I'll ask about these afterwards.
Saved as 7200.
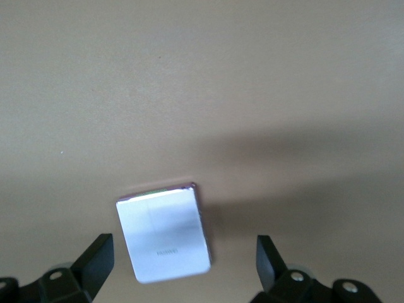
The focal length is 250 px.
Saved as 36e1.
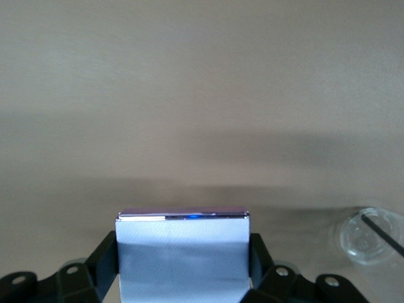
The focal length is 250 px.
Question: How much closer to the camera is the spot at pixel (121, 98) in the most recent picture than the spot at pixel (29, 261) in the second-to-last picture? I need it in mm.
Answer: 34 mm

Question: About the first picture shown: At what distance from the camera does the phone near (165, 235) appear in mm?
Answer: Around 227 mm

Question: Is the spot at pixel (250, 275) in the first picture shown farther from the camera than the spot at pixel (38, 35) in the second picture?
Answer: Yes

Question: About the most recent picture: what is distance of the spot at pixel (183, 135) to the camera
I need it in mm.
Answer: Around 231 mm

